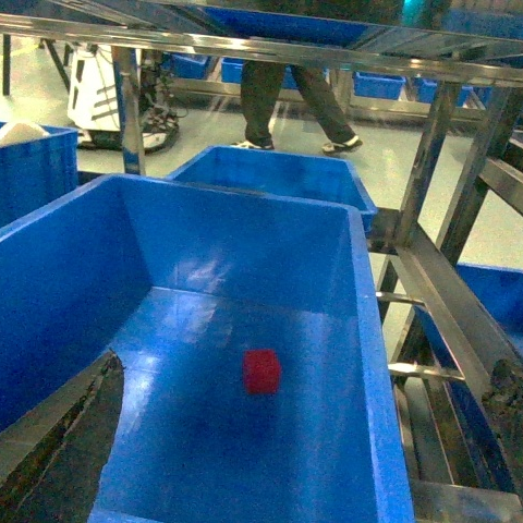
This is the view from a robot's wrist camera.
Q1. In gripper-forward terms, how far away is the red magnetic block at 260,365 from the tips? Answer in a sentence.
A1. Counting only the direction the gripper points, the red magnetic block at 260,365 is ahead of the jaw tips by 29.2 cm.

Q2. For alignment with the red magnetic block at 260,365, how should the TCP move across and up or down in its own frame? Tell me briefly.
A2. Shift 2.0 cm to the left and 26.6 cm down.

